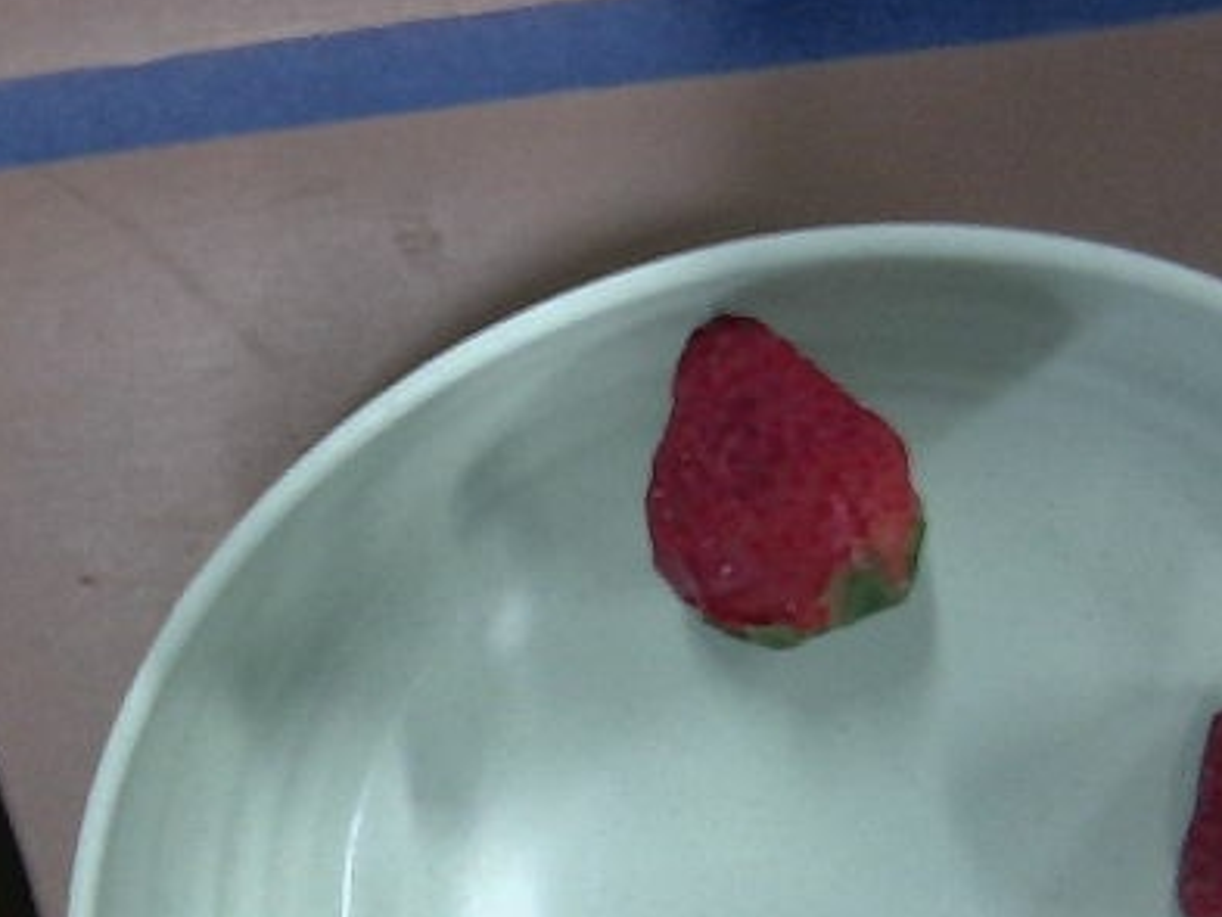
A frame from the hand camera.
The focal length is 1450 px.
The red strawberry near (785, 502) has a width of 3 centimetres.
